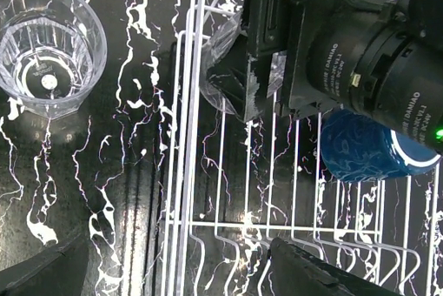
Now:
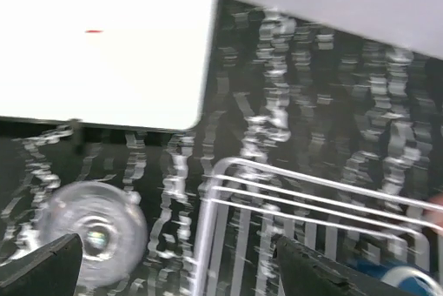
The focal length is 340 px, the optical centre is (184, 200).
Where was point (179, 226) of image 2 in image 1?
[151, 70]
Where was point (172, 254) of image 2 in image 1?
[142, 104]
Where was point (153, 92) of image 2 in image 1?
out of view
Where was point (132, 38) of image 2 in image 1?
out of view
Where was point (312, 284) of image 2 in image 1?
on the gripper
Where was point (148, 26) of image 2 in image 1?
out of view
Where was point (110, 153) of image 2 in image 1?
out of view
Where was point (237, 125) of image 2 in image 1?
out of view
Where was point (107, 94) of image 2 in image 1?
out of view
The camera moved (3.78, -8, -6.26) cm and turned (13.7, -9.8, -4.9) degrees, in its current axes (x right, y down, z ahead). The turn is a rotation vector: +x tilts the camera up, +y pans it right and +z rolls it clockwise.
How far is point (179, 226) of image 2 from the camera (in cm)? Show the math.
Same point in image 1: (151, 70)
Lens distortion: small
Without the rotation = (151, 70) rotated by (-13.7, 9.8, 4.9) degrees = (217, 157)
Disparity in y = 157 − 226 = -69 px
Pixels from centre = 157 − 200 = -43 px
Depth = (focal length × move down − pixels from centre × move ahead) ÷ disparity = (340 × (-8) − (-43) × (-6.26)) ÷ (-69) = (-2720 − 269.18) ÷ (-69) = -2989.18 ÷ (-69) = 43.3 cm
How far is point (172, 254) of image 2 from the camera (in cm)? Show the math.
Same point in image 1: (142, 104)
Lens distortion: small
Without the rotation = (142, 104) rotated by (-13.7, 9.8, 4.9) degrees = (206, 187)
Disparity in y = 187 − 254 = -67 px
Pixels from centre = 187 − 200 = -13 px
Depth = (focal length × move down − pixels from centre × move ahead) ÷ disparity = (340 × (-8) − (-13) × (-6.26)) ÷ (-67) = (-2720 − 81.38) ÷ (-67) = -2801.38 ÷ (-67) = 41.8 cm
